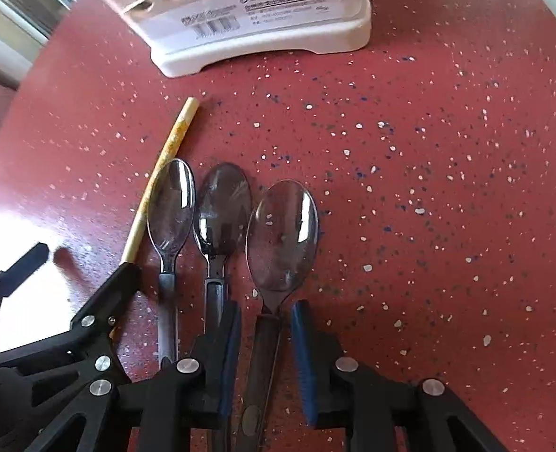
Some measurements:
Point (282, 198) lies at roughly 135 millimetres from the camera.
The distance from the camera to point (449, 149) comes out to 129 millimetres.
The distance between the lens and point (221, 241) is 141 millimetres.
